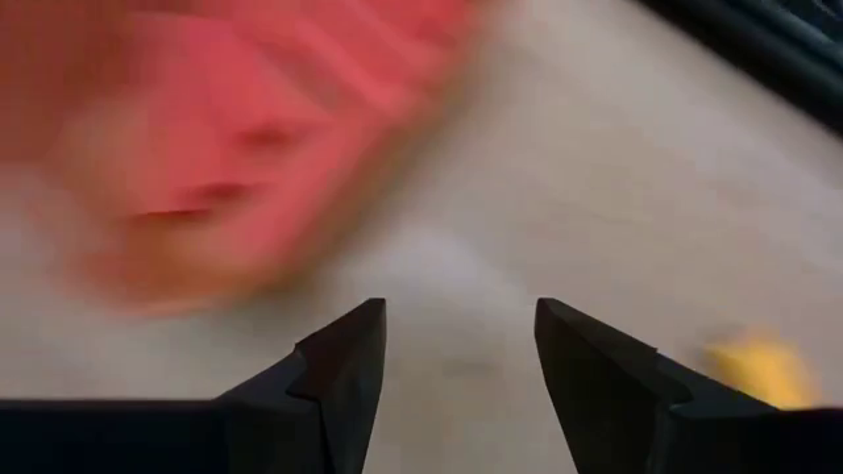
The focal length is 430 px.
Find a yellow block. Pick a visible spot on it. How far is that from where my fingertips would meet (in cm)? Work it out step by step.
Where the fingertips would meet: pixel (467, 311), depth ~ 10.9 cm
Yellow block: pixel (751, 369), depth ~ 18.3 cm
Forward = object depth - fingertip depth = 18.3 - 10.9 = 7.4 cm
Right of the fingertips ~ 13.1 cm
Down from the fingertips ~ 3.8 cm
Straight-line distance = sqrt(forward**2 + right**2 + down**2) = sqrt(7.4**2 + 13.1**2 + 3.8**2) = 15.5 cm
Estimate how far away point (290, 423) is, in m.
0.05
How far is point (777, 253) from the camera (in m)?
0.20
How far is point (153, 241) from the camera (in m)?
0.18
